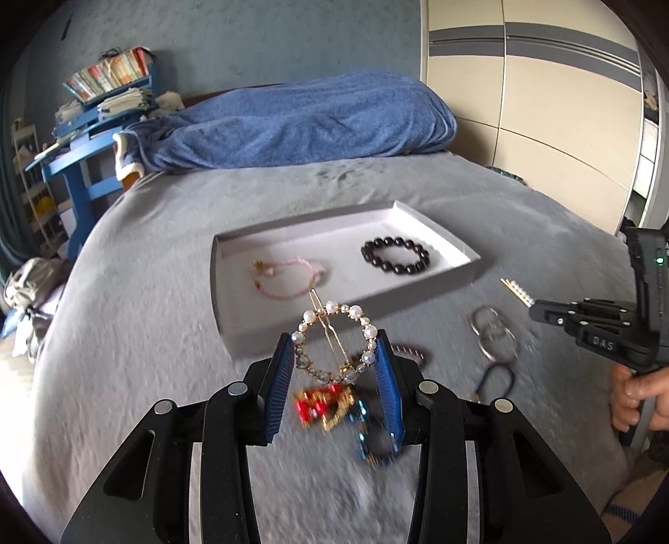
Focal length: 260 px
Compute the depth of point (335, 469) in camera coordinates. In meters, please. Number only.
0.138
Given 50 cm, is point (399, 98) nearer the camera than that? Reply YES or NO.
NO
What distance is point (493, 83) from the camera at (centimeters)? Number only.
100.3
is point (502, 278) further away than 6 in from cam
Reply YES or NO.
YES
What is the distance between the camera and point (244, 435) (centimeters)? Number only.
6.1
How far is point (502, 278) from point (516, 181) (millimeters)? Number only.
681
